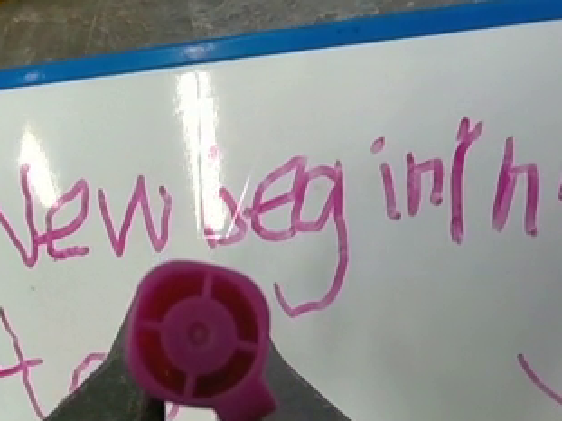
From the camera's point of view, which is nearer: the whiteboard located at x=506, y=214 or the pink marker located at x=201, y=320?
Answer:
the pink marker
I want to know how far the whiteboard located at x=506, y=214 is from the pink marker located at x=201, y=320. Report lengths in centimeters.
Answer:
11.2 cm
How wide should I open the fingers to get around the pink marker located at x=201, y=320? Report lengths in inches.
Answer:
0.6 in
